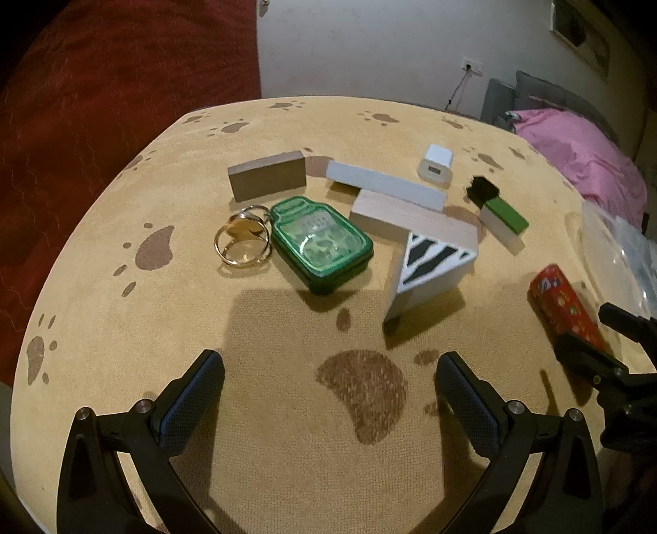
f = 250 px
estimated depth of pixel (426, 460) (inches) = 3.4
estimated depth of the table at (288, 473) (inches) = 3.3
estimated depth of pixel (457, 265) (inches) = 4.6
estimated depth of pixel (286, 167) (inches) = 7.0
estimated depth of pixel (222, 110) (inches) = 14.1
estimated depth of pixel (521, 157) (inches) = 12.4
